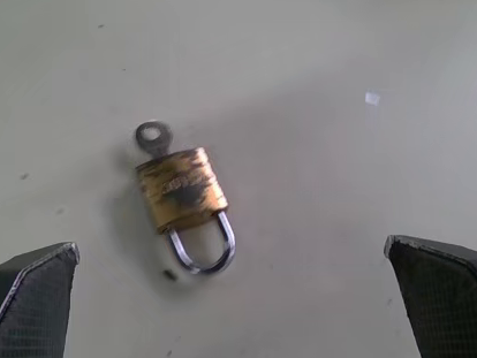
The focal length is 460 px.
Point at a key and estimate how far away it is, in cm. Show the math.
Pixel: (154, 137)
Edge pixels: (135, 139), (172, 139)
Size in the image = 172 − 135 = 37 px
Real size ≈ 1.2 cm
Depth = focal length × real size / size in the image = 460 × 1.2 / 37 = 14.9 cm
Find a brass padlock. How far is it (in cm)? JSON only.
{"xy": [182, 189], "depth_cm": 13.8}
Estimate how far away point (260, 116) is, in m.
0.16
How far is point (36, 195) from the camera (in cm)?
14.0
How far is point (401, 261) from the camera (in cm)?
9.5
